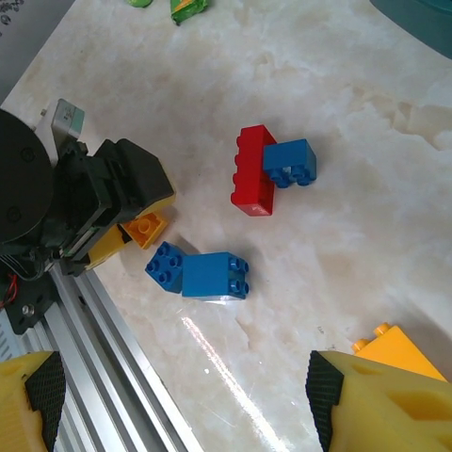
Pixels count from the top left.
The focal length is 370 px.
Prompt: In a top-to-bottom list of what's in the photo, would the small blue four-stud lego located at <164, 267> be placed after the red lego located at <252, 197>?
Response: yes

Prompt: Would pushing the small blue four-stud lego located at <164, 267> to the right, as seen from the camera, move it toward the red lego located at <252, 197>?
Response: yes

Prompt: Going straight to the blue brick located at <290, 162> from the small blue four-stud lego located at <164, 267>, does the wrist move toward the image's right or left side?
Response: right

